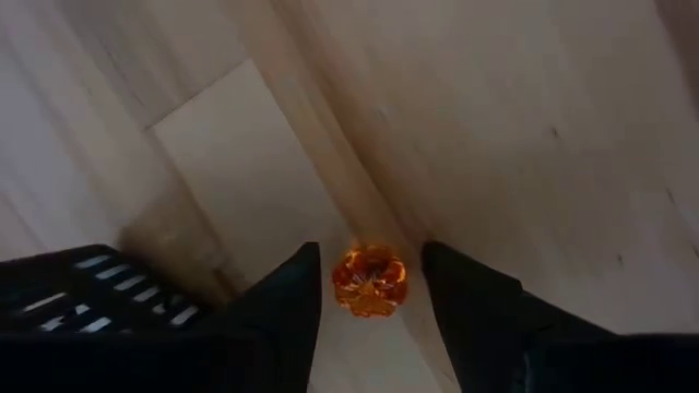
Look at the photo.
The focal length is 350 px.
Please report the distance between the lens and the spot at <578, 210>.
About 0.095 m.
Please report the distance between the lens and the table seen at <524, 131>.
About 0.092 m.
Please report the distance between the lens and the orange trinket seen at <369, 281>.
About 0.103 m.
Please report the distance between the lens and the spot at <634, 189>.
About 0.091 m.
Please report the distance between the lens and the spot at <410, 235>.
About 0.106 m.
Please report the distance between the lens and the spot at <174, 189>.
About 0.116 m.
